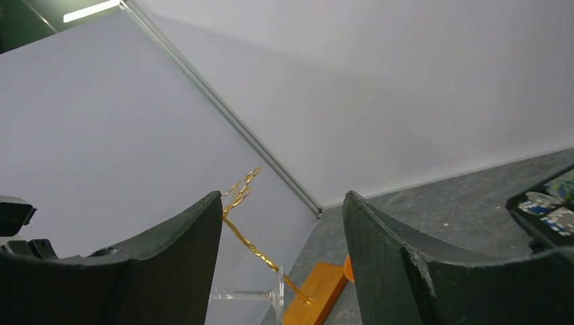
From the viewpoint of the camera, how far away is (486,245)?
50.1cm

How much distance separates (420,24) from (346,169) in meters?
0.454

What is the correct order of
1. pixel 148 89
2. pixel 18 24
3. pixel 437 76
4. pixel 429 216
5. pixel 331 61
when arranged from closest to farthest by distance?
pixel 437 76, pixel 429 216, pixel 331 61, pixel 148 89, pixel 18 24

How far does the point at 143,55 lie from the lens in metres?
0.899

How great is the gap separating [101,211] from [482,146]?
35.83 inches

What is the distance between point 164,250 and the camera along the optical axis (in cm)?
7.8

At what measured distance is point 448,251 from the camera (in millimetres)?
74

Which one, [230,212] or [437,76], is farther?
[230,212]

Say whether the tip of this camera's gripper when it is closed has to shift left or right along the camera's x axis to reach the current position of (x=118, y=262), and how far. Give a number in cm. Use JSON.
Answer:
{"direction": "left", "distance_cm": 3.3}

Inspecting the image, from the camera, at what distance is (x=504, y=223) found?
0.507 meters

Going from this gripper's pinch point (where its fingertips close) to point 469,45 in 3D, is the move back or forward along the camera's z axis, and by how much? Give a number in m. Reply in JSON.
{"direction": "forward", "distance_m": 0.390}

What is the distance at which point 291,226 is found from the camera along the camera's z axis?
1034 mm

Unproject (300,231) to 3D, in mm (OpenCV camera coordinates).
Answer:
(55, 245, 1051)

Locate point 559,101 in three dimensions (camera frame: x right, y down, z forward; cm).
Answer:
(49.3, -11.2, 52.3)

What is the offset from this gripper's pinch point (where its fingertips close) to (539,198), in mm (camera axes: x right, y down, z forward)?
(377, 35, 279)

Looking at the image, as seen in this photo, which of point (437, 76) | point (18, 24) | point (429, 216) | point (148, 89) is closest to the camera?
point (437, 76)

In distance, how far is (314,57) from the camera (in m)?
0.722

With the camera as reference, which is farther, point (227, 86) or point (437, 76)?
point (227, 86)

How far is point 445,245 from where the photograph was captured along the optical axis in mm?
82

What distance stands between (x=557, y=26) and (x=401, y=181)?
45.7 cm

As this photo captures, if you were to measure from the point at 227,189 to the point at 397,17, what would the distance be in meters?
0.659

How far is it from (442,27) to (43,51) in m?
0.943

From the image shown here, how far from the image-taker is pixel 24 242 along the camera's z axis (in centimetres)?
32.4

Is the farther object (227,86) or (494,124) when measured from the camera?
(227,86)

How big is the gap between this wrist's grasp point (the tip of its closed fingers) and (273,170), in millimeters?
907

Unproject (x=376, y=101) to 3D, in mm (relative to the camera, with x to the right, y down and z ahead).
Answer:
(222, -150, 711)

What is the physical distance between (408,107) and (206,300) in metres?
0.673
